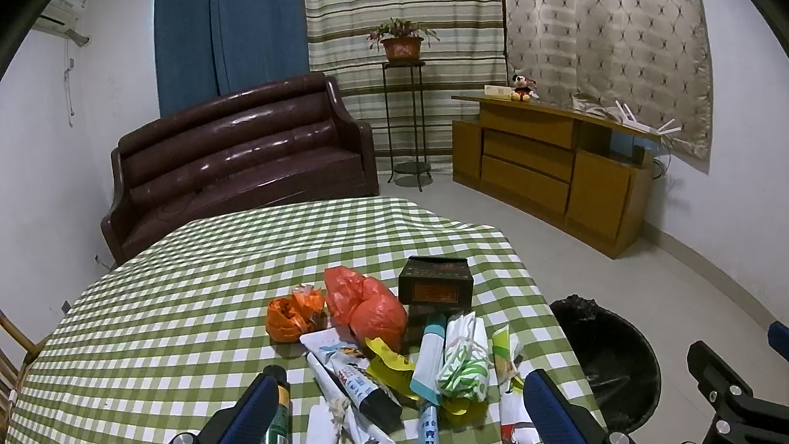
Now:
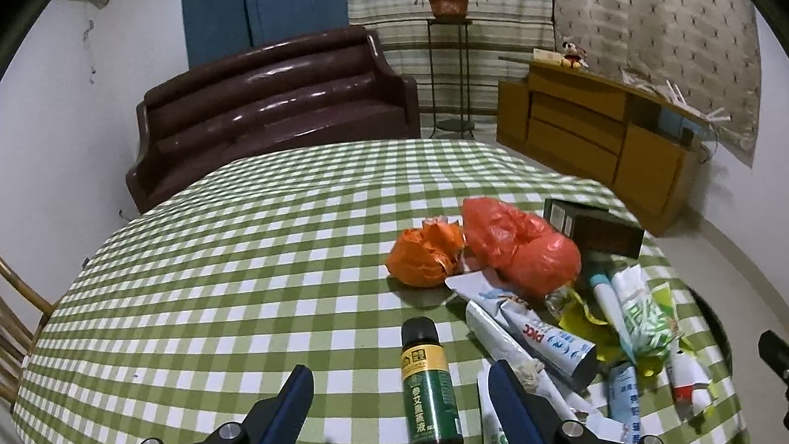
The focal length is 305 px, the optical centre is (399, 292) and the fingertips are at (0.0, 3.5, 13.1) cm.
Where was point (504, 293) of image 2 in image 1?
[347, 345]
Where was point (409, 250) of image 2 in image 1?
[272, 316]
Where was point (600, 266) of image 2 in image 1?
[441, 315]
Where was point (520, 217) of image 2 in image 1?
[358, 282]
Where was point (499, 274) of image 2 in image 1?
[350, 329]
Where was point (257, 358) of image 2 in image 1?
[182, 392]
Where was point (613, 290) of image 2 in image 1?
[442, 337]
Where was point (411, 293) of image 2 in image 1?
[283, 346]
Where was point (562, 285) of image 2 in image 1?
[382, 338]
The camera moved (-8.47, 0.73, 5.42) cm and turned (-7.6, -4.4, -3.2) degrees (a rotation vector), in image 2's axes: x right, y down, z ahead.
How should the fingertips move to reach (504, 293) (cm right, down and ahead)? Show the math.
In image 1: (347, 345)
Lens distortion: small
With the camera's turn undone = (347, 345) rotated by (7.6, 4.4, 3.2) degrees = (370, 301)
Disparity in x = 370 - 504 = -134 px
Pixels from centre = 370 - 399 = -29 px
Depth = (focal length * move right - pixels from centre * move ahead) / disparity = (305 * (-8.47) - (-29) * 5.42) / (-134) = (-2583.35 - (-157.18)) / (-134) = -2426.17 / (-134) = 18.1 cm
Right of the camera: about 6.5 cm
Down from the camera: about 0.1 cm
From the fingertips = (right, down, depth) - fingertips = (6.5, 0.1, 18.1) - (0.0, 3.5, 13.1) = (6.5, -3.4, 5.0) cm
Would closing now pinch that exact spot? no
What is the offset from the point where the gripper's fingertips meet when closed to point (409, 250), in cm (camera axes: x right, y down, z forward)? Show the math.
In image 1: (272, 316)
Lens distortion: too large to triangulate
Depth by eye: about 16.8 cm
Right of the camera = (x - centre x) * depth / focal length = (409 - 399) * 16.8 / 305 = 0.6 cm
Down from the camera = (y - centre y) * depth / focal length = (250 - 292) * 16.8 / 305 = -2.3 cm
From the fingertips = (right, down, depth) - fingertips = (0.6, -2.3, 16.8) - (0.0, 3.5, 13.1) = (0.6, -5.8, 3.7) cm
Would closing now pinch that exact spot? no
